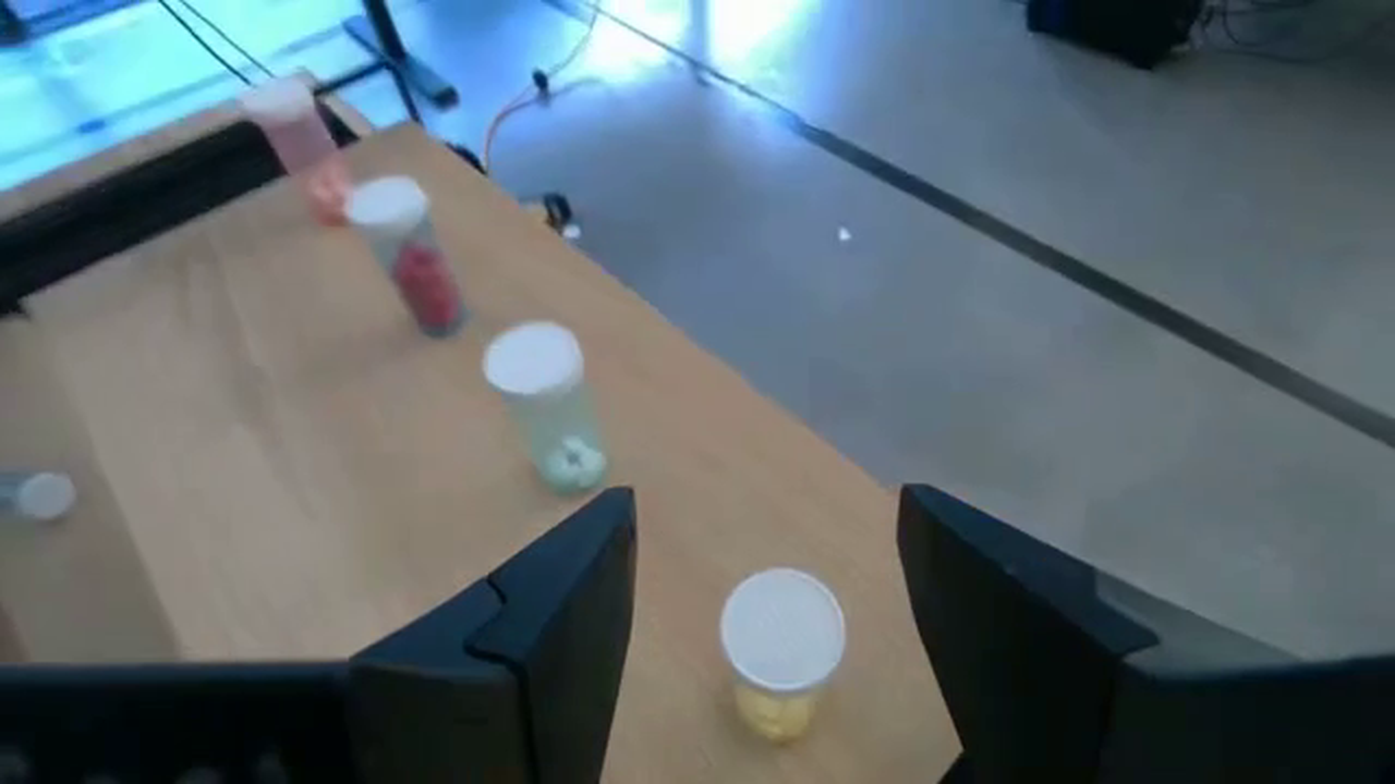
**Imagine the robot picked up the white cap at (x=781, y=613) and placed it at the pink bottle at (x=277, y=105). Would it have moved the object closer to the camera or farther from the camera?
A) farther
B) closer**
A

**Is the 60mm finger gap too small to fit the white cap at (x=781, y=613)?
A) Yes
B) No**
B

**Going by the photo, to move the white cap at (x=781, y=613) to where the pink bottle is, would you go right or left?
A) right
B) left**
B

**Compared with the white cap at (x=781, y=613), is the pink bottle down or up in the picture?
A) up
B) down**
A

